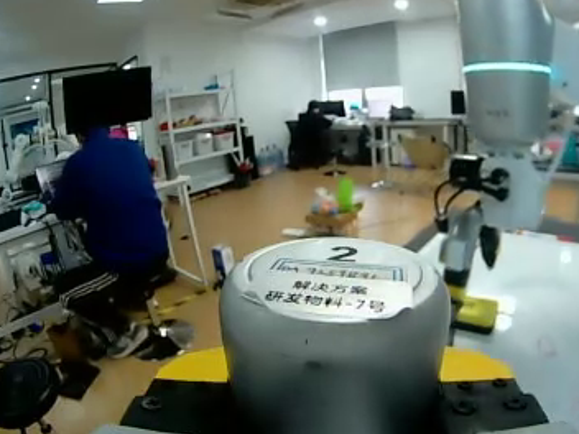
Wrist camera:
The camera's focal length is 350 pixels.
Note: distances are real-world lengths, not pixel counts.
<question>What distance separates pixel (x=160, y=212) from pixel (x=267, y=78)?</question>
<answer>around 4.49 metres</answer>
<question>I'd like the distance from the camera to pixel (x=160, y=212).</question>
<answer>around 1.56 metres</answer>
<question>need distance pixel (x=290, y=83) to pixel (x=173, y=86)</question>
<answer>around 2.10 metres</answer>
